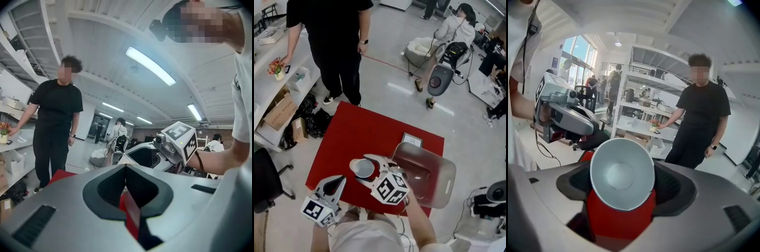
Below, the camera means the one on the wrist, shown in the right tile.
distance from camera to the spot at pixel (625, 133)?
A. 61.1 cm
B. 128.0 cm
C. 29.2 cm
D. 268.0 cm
B.
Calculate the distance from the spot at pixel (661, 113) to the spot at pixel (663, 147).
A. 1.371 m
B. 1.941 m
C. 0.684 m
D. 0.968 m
C.
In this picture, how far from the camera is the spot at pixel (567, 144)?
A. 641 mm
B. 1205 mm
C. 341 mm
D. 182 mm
B.
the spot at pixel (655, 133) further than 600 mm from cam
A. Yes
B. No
A.
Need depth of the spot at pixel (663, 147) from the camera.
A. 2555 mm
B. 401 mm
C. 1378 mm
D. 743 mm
C.
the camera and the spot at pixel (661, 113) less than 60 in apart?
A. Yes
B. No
A.
